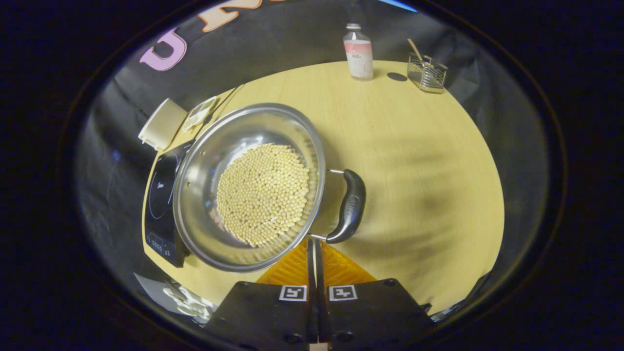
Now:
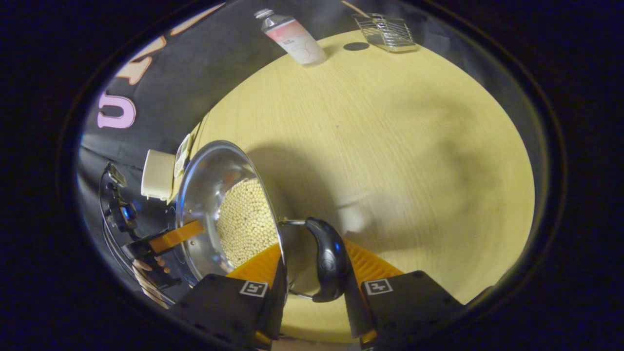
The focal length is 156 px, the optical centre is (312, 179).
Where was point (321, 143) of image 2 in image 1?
[357, 132]
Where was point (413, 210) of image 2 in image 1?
[413, 189]
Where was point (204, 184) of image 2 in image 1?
[235, 133]
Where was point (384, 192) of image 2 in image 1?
[396, 173]
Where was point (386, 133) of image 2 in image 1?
[403, 139]
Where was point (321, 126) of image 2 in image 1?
[360, 122]
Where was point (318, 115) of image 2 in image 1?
[358, 114]
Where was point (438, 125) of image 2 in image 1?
[437, 144]
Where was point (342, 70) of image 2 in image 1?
[383, 91]
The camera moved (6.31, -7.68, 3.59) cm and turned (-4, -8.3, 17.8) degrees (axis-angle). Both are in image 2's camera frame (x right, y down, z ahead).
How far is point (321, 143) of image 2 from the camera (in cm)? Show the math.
Match in image 1: (357, 132)
Lens distortion: too large to triangulate
Depth by eye ~ 18.5 cm
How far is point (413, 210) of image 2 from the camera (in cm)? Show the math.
Match in image 1: (413, 189)
Lens distortion: too large to triangulate
Depth by eye ~ 12.5 cm
